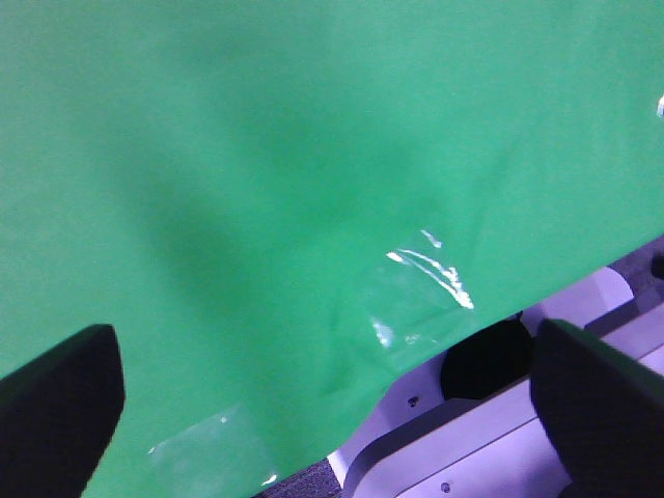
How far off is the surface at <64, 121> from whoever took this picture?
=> 0.283 m
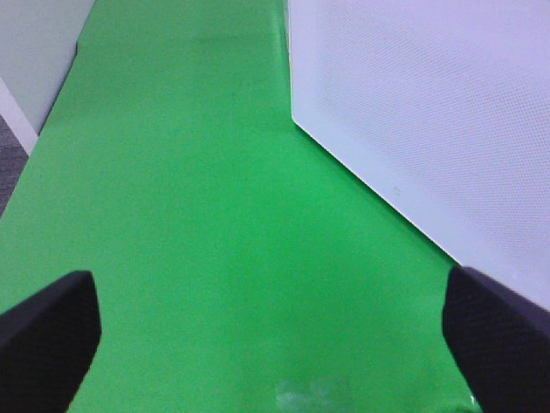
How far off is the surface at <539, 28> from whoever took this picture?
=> 0.242 m
